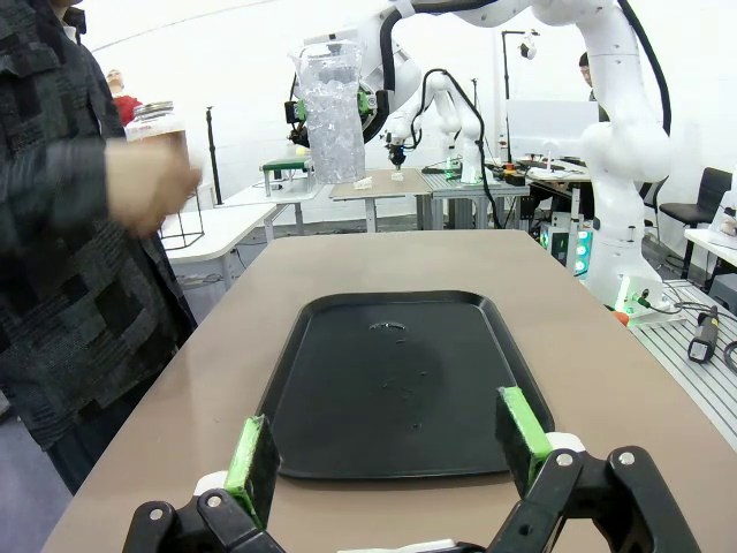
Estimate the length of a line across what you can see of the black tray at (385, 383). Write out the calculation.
Real span ≈ 26.7 cm
Edges: (267, 389), (534, 381)
Span in the image = sqrt((534 - 267)^2 + (389 - 381)^2) = 267 px
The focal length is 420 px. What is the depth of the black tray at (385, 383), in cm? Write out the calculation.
Depth = focal length * real span / span in the image = 420 * 26.7 / 267 = 42.0 cm
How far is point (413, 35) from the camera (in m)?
3.073
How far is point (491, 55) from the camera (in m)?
3.089
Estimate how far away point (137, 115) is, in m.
0.855
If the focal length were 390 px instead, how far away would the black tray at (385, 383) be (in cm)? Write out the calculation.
Depth = focal length * real span / span in the image = 390 * 26.7 / 267 = 39.0 cm
